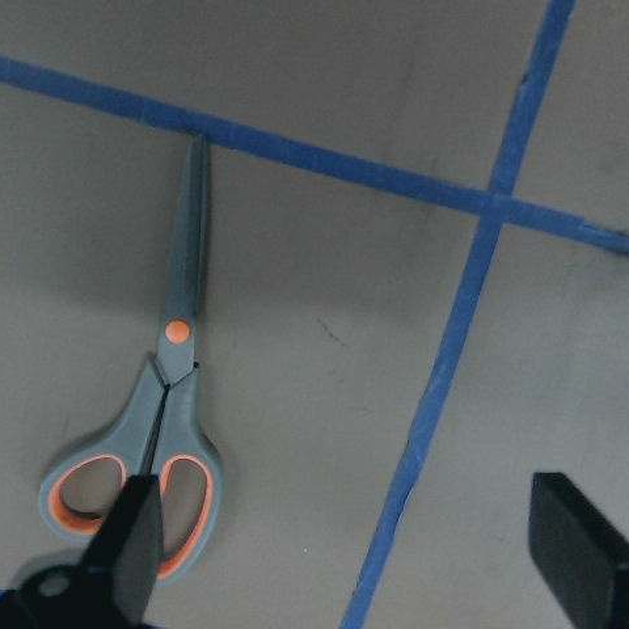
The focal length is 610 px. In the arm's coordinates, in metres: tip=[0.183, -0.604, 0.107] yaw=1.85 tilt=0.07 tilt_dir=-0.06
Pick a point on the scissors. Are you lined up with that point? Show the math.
Scissors: pixel (155, 433)
Going straight down, the gripper lands at: (328, 401)
Offset right in the image ≈ -0.077 m
Offset up in the image ≈ -0.013 m
Image right, in the arm's axes = (cos(yaw), sin(yaw)) = (cos(1.85), sin(1.85)) = (-0.276, 0.961)
Image up, in the arm's axes = (-sin(yaw), cos(yaw)) = (-0.961, -0.276)
Move = offset right × image right + offset up × image up = -0.077 × (-0.276, 0.961) + (-0.013) × (-0.961, -0.276) = (0.034, -0.070) m
New position = tip + move = (0.183, -0.604) + (0.034, -0.070) = (0.217, -0.674) m
Length of the move = √(0.034² + (-0.070)²) = 0.078 m
Lined up (within 0.02 m)? 0.078 ≥ 0.02, so no
